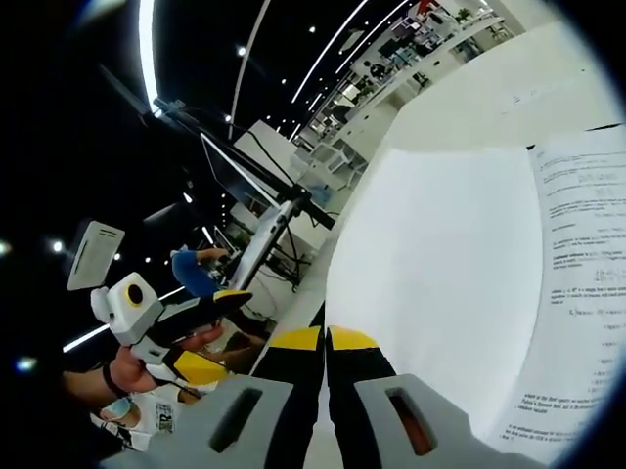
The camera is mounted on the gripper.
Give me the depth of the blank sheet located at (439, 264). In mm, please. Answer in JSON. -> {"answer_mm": 178}
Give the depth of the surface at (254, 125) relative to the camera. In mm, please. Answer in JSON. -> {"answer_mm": 4280}
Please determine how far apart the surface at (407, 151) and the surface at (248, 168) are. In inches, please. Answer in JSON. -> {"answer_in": 16.3}
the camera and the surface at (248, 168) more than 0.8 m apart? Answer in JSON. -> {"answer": false}
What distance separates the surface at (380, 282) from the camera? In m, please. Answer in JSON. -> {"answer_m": 0.243}
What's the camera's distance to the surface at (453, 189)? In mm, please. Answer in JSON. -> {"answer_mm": 218}
